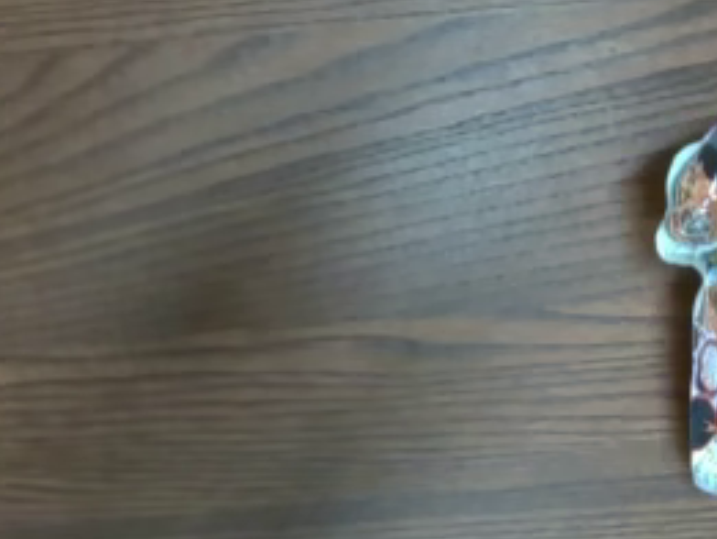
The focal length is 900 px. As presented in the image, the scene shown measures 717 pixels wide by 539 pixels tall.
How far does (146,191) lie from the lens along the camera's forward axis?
1.194 feet

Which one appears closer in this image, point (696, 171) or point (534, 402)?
point (696, 171)

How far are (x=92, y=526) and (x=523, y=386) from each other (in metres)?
0.187

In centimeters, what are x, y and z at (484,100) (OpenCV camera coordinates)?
(5.1, -6.9, 36.2)

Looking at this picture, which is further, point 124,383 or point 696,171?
point 124,383

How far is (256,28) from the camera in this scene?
361mm

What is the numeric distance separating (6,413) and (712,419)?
283mm

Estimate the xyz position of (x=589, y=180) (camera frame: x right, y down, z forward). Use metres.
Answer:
(0.094, -0.037, 0.364)

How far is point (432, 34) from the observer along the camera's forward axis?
14.21 inches

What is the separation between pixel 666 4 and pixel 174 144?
0.208 m

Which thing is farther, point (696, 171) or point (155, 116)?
point (155, 116)

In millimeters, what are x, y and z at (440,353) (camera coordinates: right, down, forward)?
(34, 34, 367)

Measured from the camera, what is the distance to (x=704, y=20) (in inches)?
14.20

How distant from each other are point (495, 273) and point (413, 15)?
110mm

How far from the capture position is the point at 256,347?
36.7 cm

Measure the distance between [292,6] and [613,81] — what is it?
0.134 m

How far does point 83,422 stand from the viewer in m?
0.368

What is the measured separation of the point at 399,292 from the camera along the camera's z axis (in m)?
0.366

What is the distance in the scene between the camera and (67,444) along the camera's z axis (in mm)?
368

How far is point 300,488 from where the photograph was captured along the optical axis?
370 mm

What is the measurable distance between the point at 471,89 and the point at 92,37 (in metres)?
0.155
